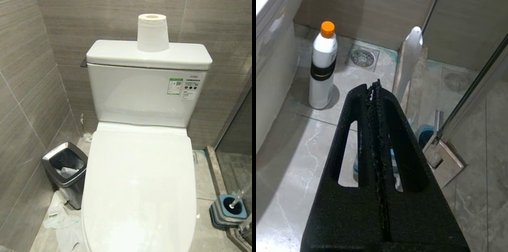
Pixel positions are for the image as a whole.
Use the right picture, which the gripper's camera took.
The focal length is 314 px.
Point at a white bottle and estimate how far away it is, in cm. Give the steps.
Pixel: (323, 67)
Edge pixels: (311, 63), (335, 66)
Span in the image = √((335 − 311)² + (66 − 63)²) = 24 px
Actual span ≈ 5.8 cm
Depth = focal length × actual span / span in the image = 314 × 5.8 / 24 = 75.9 cm
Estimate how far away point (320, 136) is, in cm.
84.9
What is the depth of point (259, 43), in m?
0.49
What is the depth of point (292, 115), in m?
0.88
